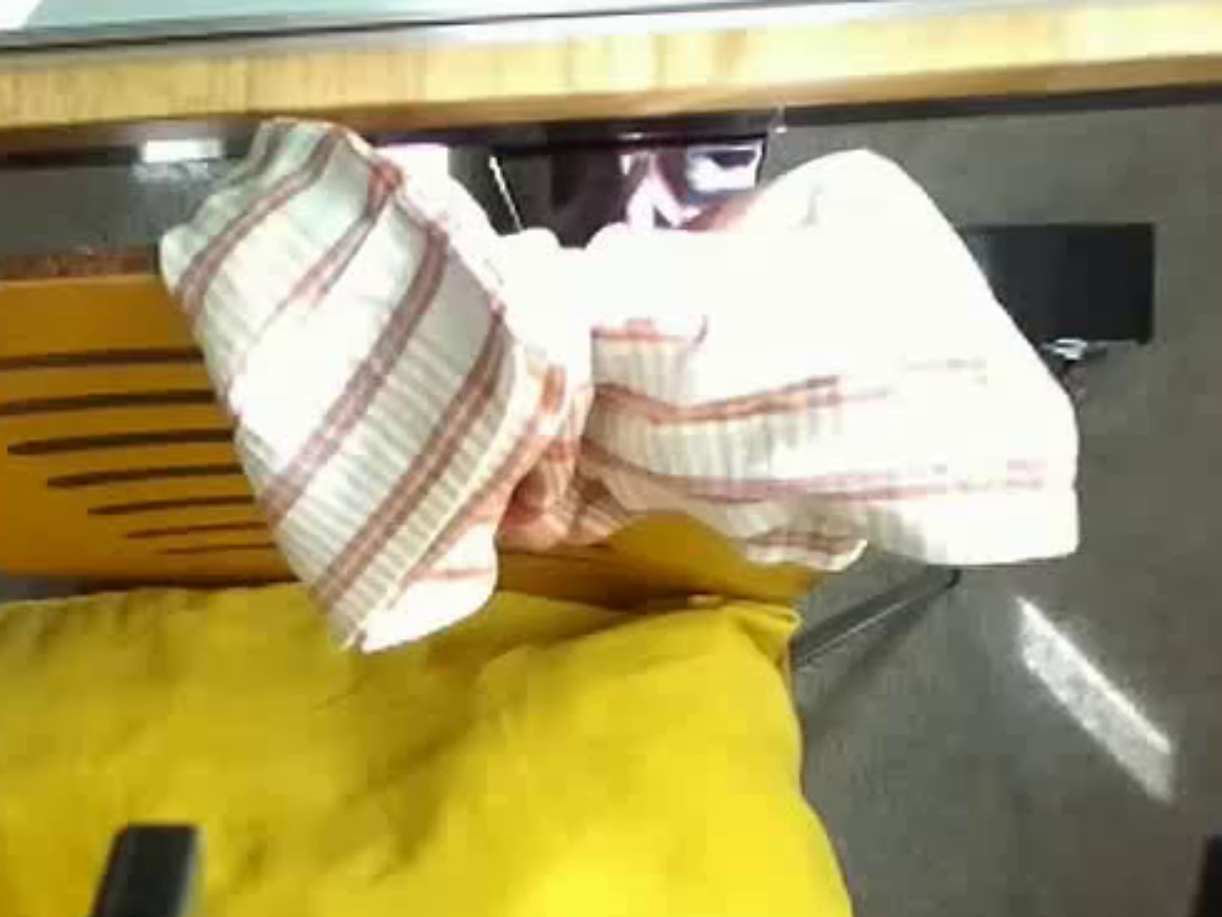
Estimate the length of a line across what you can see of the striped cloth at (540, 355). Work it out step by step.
True span ≈ 22.0 cm
Edge pixels: (227, 398), (987, 294)
Span in the image = √((987 − 227)² + (398 − 294)²) = 767 px
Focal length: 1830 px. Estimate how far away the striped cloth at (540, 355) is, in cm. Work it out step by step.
Distance = focal length × true span ÷ span in the image = 1830 × 22.0 ÷ 767 = 52.5 cm
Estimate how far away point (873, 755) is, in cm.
127.7
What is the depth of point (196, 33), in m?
0.48
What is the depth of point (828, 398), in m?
0.51
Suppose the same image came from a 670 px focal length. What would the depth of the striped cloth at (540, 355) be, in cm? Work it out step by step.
Distance = focal length × true span ÷ span in the image = 670 × 22.0 ÷ 767 = 19.2 cm
